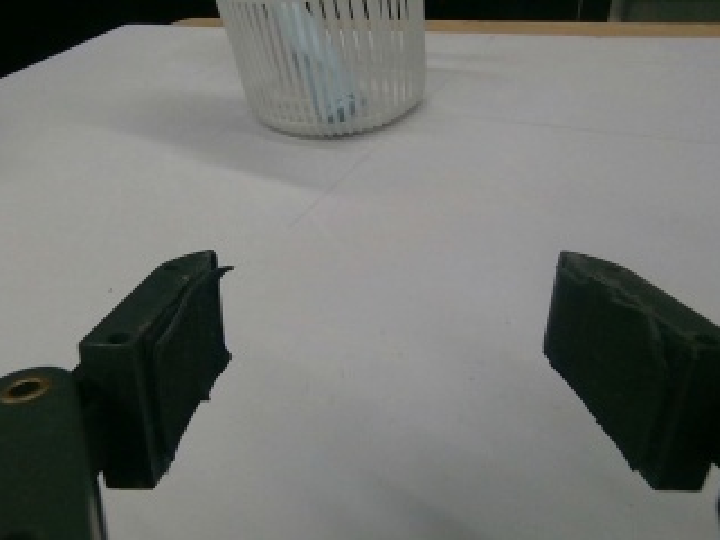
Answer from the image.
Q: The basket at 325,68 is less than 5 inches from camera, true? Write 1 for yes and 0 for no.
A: 0
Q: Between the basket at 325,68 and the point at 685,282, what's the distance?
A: approx. 8.1 inches
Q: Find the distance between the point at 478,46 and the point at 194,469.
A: approx. 14.8 inches
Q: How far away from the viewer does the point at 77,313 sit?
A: approx. 8.4 inches
